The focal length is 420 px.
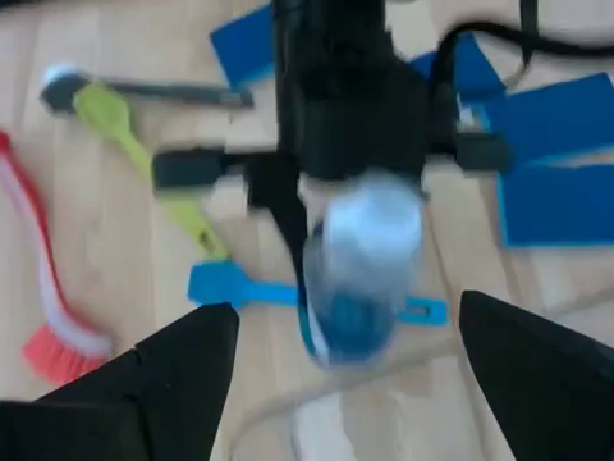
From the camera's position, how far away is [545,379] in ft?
0.240

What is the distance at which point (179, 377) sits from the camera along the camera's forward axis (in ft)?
0.234

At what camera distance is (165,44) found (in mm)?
407

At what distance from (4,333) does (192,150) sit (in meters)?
0.291

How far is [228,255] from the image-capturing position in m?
0.342

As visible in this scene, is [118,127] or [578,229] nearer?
[578,229]

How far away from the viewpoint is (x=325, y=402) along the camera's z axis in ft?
1.007

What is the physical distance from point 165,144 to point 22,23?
231 mm

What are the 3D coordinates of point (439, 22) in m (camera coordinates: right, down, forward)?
(0.120, -0.188, 0.375)

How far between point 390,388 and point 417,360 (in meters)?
0.029

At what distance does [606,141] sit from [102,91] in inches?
16.33

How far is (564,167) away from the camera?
0.317m

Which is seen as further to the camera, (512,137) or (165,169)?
(512,137)

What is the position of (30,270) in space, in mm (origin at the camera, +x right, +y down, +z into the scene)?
(-247, 36, 365)

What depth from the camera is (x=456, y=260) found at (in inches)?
12.62

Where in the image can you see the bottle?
(348, 307)

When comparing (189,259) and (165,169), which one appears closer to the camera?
(165,169)

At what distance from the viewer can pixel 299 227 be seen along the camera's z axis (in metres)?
0.217
